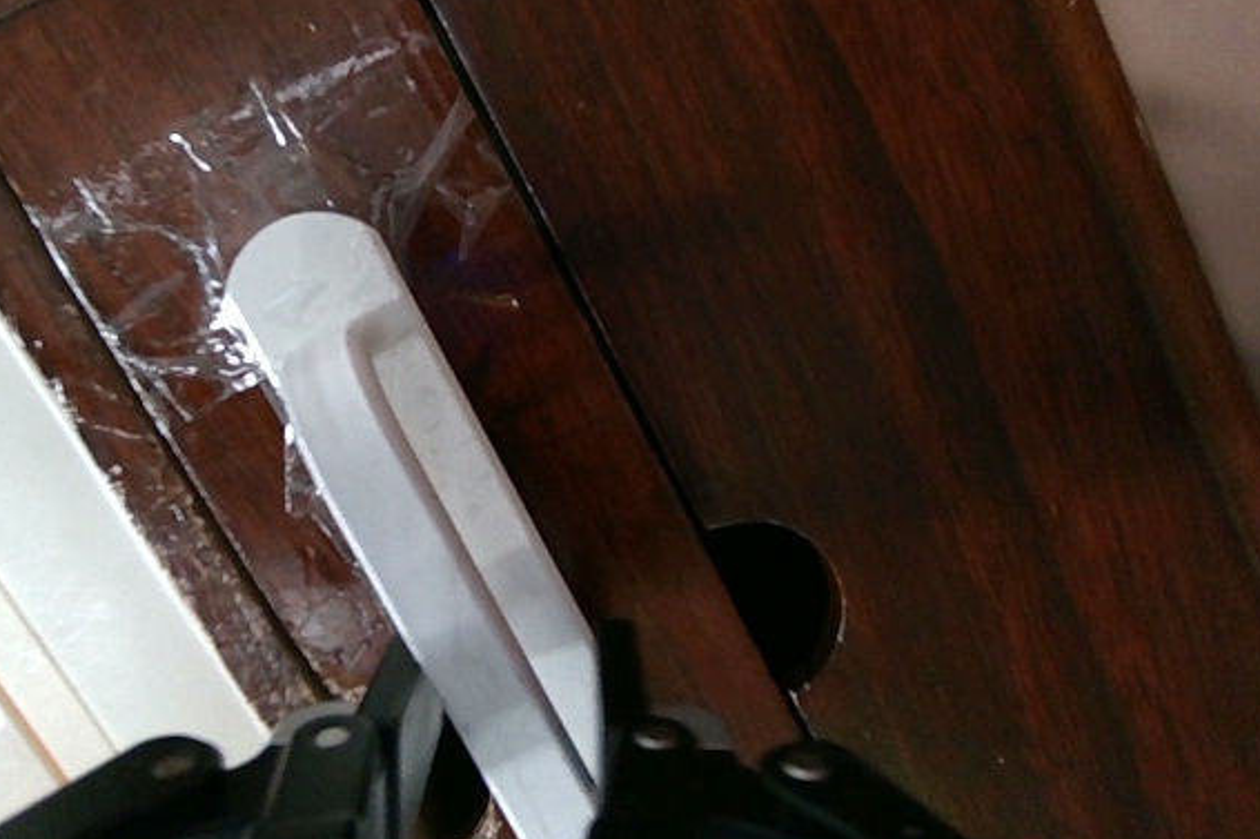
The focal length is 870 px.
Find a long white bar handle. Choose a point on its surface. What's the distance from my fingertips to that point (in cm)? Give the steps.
Where the fingertips would meet: pixel (503, 620), depth ≈ 16.3 cm
Long white bar handle: pixel (406, 466), depth ≈ 13.2 cm
Forward = object depth − fingertip depth = 13.2 − 16.3 = -3.1 cm
Right of the fingertips ≈ -1.2 cm
Down from the fingertips ≈ -3.4 cm
Total distance = √(forward² + right² + down²) = √((-3.1)² + (-1.2)² + (-3.4)²) = 4.8 cm
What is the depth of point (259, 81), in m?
0.151
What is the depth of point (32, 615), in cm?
16.4
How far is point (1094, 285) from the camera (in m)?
0.175
